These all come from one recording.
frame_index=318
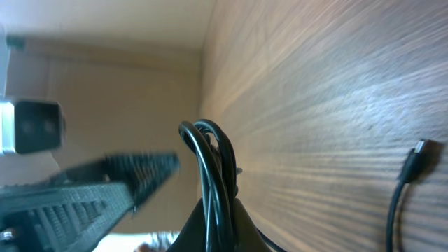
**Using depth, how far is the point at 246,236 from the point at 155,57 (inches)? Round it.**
I'd say 40 in.

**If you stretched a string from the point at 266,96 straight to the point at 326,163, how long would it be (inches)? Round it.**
Around 6 in.

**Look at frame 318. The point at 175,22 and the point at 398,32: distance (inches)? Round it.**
~32 in

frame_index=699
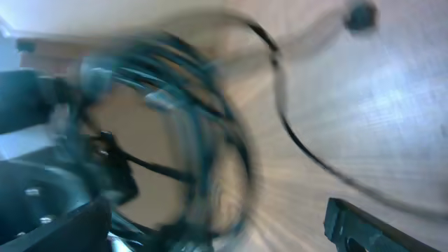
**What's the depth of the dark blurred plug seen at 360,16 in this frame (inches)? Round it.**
I'd say 7 in.

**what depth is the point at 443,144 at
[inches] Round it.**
The point at 443,144 sits about 5 in away.

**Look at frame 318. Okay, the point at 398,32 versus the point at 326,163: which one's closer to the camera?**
Should be the point at 398,32.

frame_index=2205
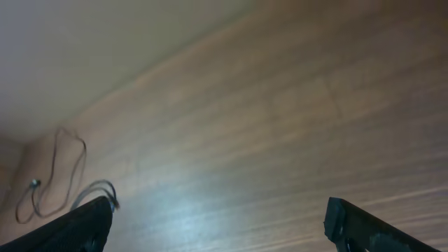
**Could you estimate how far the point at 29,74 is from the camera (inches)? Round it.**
The point at 29,74 sits about 26 in away.

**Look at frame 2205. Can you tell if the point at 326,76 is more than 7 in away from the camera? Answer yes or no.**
yes

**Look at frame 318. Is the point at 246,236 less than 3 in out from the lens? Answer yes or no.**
yes

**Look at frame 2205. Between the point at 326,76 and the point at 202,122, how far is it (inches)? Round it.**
It's about 10 in.

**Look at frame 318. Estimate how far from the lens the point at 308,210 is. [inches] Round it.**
Estimated at 9 in.

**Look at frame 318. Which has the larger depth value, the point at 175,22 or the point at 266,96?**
the point at 175,22

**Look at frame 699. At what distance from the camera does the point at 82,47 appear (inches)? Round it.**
Roughly 35 in.

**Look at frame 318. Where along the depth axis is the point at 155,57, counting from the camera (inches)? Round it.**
That's 39 in.

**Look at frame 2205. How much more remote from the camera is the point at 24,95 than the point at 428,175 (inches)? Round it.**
Just about 18 in.

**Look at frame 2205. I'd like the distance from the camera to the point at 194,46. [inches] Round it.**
25 in, roughly.

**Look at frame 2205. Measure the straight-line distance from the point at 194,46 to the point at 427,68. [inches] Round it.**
I'd say 20 in.

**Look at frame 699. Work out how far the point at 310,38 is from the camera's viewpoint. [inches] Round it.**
Depth: 10 in.

